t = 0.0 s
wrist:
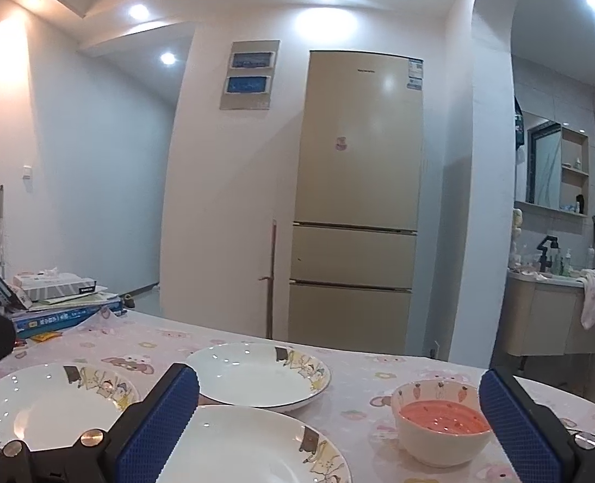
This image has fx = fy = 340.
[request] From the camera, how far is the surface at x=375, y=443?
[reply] The surface at x=375, y=443 is at a depth of 0.31m.
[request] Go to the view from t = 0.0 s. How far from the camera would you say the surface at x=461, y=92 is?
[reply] Along the camera's viewing axis, the surface at x=461, y=92 is 1.52m out.
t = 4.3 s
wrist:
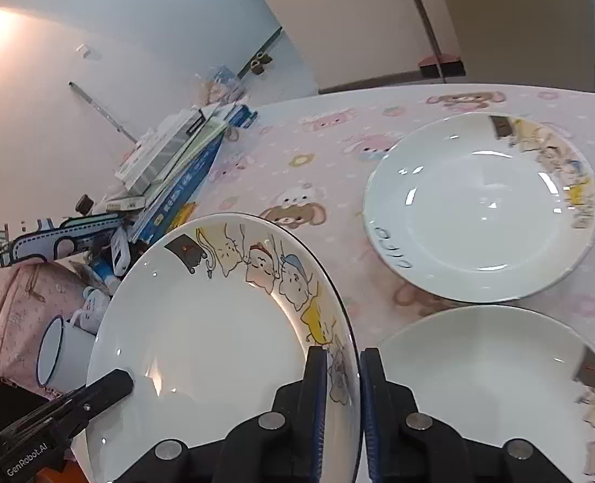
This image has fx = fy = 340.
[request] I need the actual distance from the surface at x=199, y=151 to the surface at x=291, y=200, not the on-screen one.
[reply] The surface at x=291, y=200 lies at a distance from the surface at x=199, y=151 of about 0.23m.
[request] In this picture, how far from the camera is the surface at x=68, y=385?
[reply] From the viewpoint of this photo, the surface at x=68, y=385 is 0.34m away.
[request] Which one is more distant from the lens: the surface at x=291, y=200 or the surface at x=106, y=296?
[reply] Of the surface at x=291, y=200 and the surface at x=106, y=296, the one farther from the camera is the surface at x=106, y=296.
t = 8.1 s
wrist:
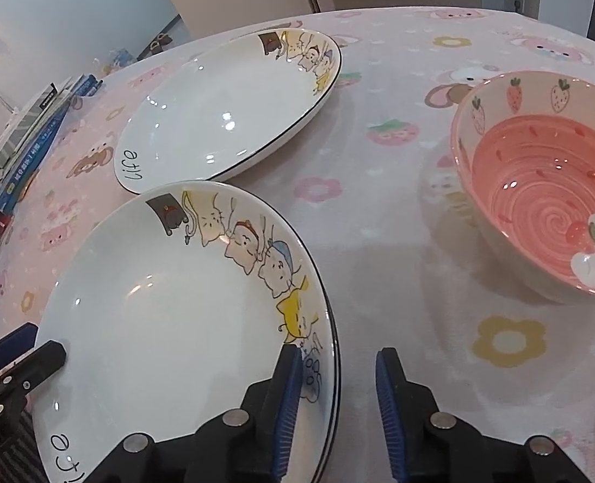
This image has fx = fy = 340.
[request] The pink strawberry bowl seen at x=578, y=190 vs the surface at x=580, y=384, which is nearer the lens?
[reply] Between the pink strawberry bowl seen at x=578, y=190 and the surface at x=580, y=384, the lens is nearest to the surface at x=580, y=384.
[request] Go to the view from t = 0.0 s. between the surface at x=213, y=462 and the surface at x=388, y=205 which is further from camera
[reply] Out of the surface at x=213, y=462 and the surface at x=388, y=205, the one further from the camera is the surface at x=388, y=205.
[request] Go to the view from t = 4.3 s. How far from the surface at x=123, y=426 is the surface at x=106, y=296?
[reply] The Euclidean distance from the surface at x=106, y=296 to the surface at x=123, y=426 measures 0.33m.
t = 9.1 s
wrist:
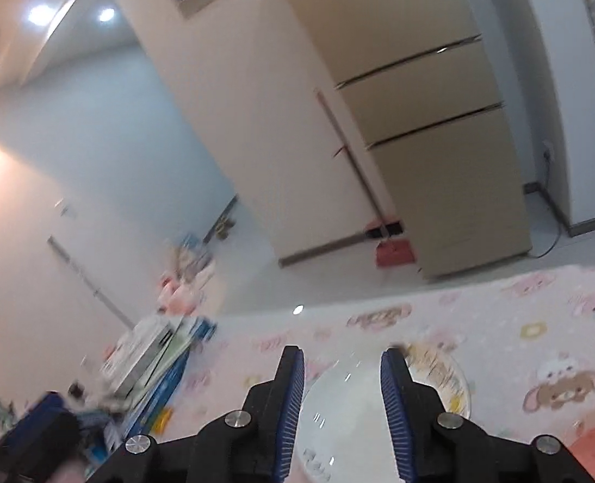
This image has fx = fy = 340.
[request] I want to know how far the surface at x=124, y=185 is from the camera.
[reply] The range from the camera to the surface at x=124, y=185 is 2.66m.
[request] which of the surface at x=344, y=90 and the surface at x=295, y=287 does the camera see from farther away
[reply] Between the surface at x=344, y=90 and the surface at x=295, y=287, the one lying at greater depth is the surface at x=295, y=287.
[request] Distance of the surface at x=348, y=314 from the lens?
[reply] From the viewpoint of this photo, the surface at x=348, y=314 is 0.52m away.
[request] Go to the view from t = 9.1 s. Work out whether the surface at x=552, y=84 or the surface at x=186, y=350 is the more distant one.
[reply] Of the two, the surface at x=552, y=84 and the surface at x=186, y=350, the farther is the surface at x=552, y=84.
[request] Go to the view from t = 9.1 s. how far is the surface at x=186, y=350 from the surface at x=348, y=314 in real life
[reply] The distance separating the surface at x=348, y=314 and the surface at x=186, y=350 is roughly 0.34m.
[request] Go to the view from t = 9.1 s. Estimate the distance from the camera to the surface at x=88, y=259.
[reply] Measured from the camera, the surface at x=88, y=259 is 2.20m away.
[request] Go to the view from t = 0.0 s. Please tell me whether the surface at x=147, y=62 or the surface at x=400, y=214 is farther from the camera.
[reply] Between the surface at x=147, y=62 and the surface at x=400, y=214, the more distant from the lens is the surface at x=147, y=62.
